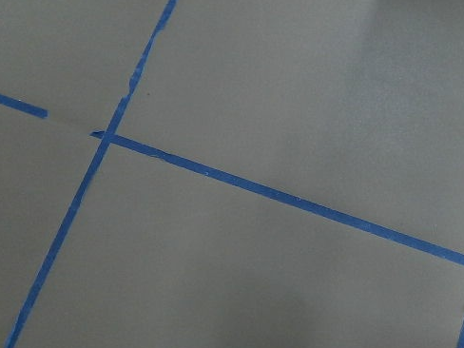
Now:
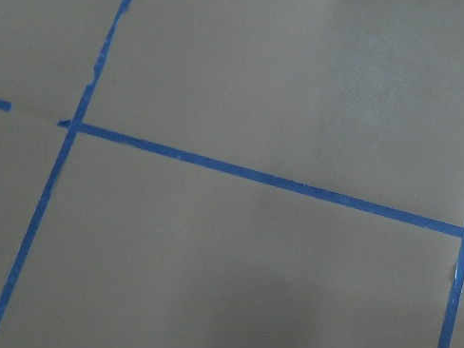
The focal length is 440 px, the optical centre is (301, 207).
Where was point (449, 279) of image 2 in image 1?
[463, 309]
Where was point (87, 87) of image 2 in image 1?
[122, 99]
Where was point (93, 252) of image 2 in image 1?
[118, 261]
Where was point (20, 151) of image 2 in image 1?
[54, 158]
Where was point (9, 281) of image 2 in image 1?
[36, 284]
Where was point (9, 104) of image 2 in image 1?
[45, 111]
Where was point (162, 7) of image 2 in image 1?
[198, 26]
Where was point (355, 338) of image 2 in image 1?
out of view
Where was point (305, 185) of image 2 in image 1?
[327, 209]
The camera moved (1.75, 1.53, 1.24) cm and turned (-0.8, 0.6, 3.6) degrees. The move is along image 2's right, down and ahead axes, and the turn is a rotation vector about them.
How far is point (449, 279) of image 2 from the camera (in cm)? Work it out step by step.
In image 1: (463, 309)
Lens distortion: small
Corrected for the turn = (463, 309) rotated by (0.8, -0.6, -3.6) degrees = (463, 292)
Parallax in x = 463 - 449 = 14 px
Pixels from centre = 463 - 301 = 162 px
Depth = (focal length * move right - pixels from centre * move ahead) / parallax = (440 * 1.75 - 162 * 1.24) / 14 = (770 - 200.88) / 14 = 569.12 / 14 = 40.7 cm
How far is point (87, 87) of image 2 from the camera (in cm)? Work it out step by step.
In image 1: (122, 99)
Lens distortion: small
Corrected for the turn = (122, 99) rotated by (0.8, -0.6, -3.6) degrees = (109, 104)
Parallax in x = 109 - 87 = 22 px
Pixels from centre = 109 - 301 = -192 px
Depth = (focal length * move right - pixels from centre * move ahead) / parallax = (440 * 1.75 - (-192) * 1.24) / 22 = (770 - (-238.08)) / 22 = 1008.08 / 22 = 45.8 cm
